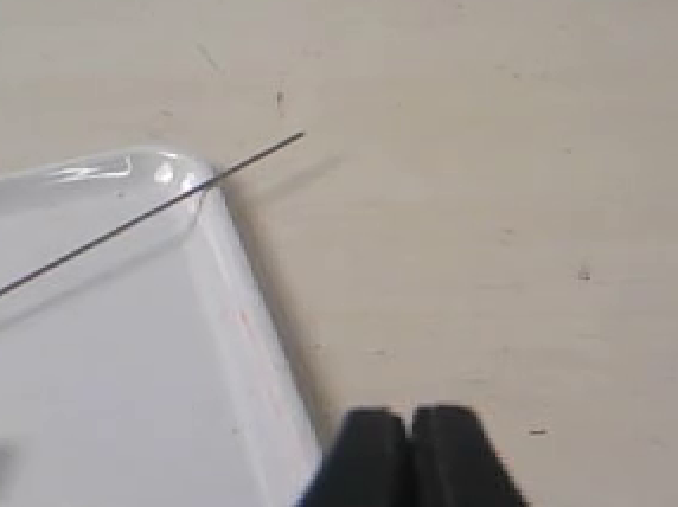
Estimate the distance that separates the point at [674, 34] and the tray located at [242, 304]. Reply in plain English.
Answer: Going straight from the point at [674, 34] to the tray located at [242, 304] covers 270 millimetres.
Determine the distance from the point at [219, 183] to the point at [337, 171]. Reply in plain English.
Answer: The point at [337, 171] lies at a distance from the point at [219, 183] of about 49 millimetres.
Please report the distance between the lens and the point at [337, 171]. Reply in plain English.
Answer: Seen from the camera, the point at [337, 171] lies at a depth of 484 millimetres.
